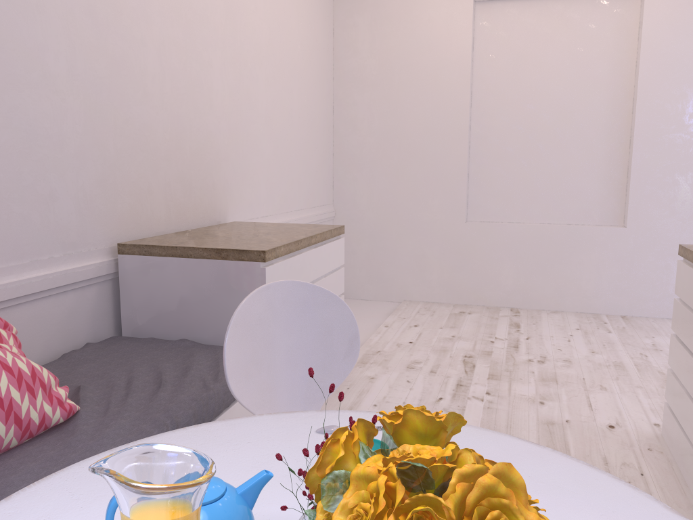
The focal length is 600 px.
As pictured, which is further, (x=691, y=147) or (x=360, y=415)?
(x=691, y=147)

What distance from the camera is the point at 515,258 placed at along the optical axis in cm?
492

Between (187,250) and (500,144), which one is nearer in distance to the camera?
(187,250)

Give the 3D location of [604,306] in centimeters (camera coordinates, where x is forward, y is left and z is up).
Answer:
(478, -206, -37)

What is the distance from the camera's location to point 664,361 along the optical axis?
3627 mm

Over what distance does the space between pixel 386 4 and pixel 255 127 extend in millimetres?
1961

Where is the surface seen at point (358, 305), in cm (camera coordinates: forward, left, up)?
(516, -10, -39)

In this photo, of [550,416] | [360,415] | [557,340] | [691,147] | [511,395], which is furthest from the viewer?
[691,147]

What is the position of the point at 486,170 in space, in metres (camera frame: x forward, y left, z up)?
(5.02, -1.17, 0.74)

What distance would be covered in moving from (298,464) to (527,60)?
4479 millimetres

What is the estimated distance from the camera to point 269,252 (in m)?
2.29

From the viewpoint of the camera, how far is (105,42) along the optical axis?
7.78 ft

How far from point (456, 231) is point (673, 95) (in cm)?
188

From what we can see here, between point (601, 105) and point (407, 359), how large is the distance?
265 cm

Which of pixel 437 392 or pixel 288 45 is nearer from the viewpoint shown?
pixel 437 392

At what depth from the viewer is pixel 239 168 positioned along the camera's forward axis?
3533 millimetres

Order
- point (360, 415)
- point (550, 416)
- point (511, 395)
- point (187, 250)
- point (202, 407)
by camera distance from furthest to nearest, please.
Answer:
1. point (511, 395)
2. point (550, 416)
3. point (187, 250)
4. point (202, 407)
5. point (360, 415)

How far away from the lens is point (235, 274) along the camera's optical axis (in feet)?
7.55

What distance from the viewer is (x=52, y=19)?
2105 mm

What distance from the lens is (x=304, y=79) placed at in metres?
4.49

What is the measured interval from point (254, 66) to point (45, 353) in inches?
86.7

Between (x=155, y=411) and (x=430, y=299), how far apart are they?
3731mm

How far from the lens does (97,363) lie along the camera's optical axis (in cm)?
207
